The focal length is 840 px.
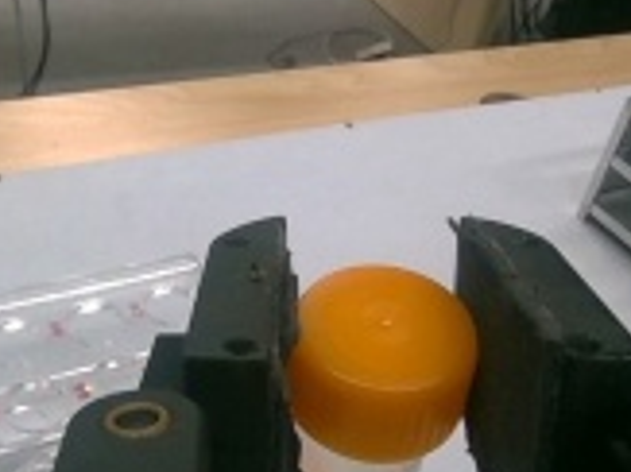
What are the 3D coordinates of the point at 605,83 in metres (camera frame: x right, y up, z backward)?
(0.214, 0.113, -0.636)

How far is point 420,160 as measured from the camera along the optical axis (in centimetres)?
47.6

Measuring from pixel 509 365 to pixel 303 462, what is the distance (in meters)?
0.028

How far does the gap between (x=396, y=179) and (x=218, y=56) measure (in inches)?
62.41

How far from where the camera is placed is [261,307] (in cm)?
8.8

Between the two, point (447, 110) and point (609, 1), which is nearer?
point (447, 110)

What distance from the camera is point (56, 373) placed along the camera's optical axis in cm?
22.7

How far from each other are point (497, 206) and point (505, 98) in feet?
0.545

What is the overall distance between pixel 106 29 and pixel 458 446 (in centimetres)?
185.7

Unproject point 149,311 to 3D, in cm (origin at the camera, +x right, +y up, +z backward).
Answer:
(-5.0, -2.3, -25.1)

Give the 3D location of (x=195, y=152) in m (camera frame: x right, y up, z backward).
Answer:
(-0.064, 0.044, -0.446)

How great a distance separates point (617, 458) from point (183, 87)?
486 millimetres

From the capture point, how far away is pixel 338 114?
54.2cm

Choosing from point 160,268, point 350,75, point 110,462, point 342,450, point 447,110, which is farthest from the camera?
point 350,75

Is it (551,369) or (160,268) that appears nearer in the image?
(551,369)

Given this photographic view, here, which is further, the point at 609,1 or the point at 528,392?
the point at 609,1

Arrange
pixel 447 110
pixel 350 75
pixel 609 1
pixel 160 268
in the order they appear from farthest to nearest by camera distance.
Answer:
pixel 609 1
pixel 350 75
pixel 447 110
pixel 160 268

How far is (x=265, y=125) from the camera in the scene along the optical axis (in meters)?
0.517

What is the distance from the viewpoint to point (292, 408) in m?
0.098

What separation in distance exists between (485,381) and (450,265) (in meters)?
0.313

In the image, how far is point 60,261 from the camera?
0.365 meters

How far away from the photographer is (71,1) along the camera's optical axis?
6.831 ft

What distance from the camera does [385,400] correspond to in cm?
9.2
